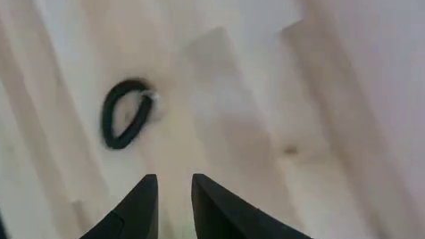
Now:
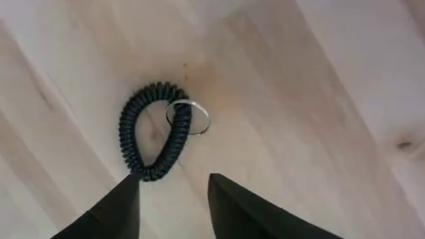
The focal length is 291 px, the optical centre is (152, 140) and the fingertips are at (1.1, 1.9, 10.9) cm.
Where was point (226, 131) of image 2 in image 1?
[175, 121]
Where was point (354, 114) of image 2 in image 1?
[259, 122]
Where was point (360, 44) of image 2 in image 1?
[266, 75]
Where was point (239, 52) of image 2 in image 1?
[191, 68]
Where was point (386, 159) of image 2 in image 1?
[277, 160]
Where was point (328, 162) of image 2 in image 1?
[239, 155]
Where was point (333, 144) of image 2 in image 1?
[244, 142]
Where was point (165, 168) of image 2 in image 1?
[128, 140]
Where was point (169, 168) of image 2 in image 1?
[130, 140]
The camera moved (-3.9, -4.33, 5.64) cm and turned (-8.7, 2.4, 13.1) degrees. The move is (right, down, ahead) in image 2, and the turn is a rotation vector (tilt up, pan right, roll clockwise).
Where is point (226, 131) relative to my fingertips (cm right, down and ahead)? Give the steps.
In image 1: (175, 121)
Lens distortion: small
Corrected for the turn = (175, 121) rotated by (8.7, -2.4, -13.1) degrees = (153, 73)
Parallax in x = 153 - 226 = -73 px
Pixels from centre = 153 - 152 = 1 px
Depth = (focal length * move right - pixels from centre * move ahead) / parallax = (291 * (-3.9) - 1 * 5.64) / (-73) = (-1134.9 - 5.64) / (-73) = -1140.54 / (-73) = 15.6 cm
Right of the camera = (x - centre x) * depth / focal length = (226 - 152) * 15.6 / 291 = 4.0 cm
Down from the camera = (y - centre y) * depth / focal length = (131 - 140) * 15.6 / 291 = -0.5 cm
Offset = (right, down, depth) - fingertips = (4.0, -0.5, 15.6) - (1.1, 1.9, 10.9) = (2.9, -2.4, 4.7) cm
Between the fingers? no
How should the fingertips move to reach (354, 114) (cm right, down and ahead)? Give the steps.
In image 1: (259, 122)
Lens distortion: small
Corrected for the turn = (259, 122) rotated by (8.7, -2.4, -13.1) degrees = (236, 55)
Parallax in x = 236 - 354 = -118 px
Pixels from centre = 236 - 152 = 84 px
Depth = (focal length * move right - pixels from centre * move ahead) / parallax = (291 * (-3.9) - 84 * 5.64) / (-118) = (-1134.9 - 473.76) / (-118) = -1608.66 / (-118) = 13.6 cm
Right of the camera ≈ 9.6 cm
Down from the camera ≈ -1.2 cm
Offset = (right, down, depth) - fingertips = (9.6, -1.2, 13.6) - (1.1, 1.9, 10.9) = (8.5, -3.1, 2.7) cm
Between the fingers? no
